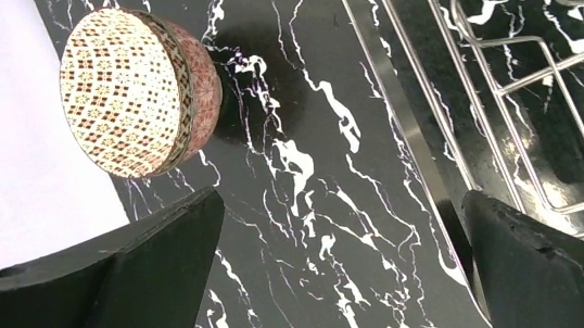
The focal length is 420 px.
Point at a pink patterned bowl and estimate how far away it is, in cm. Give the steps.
Position in the image: (141, 87)
Endpoints: (140, 12), (140, 176)
Apparent size = 176 - 12 = 164 px
True size ~ 10.9 cm
Distance from the camera = focal length * true size / apparent size = 420 * 10.9 / 164 = 27.9 cm
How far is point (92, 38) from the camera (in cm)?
29.3
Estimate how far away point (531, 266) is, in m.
0.097
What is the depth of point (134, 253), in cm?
8.7
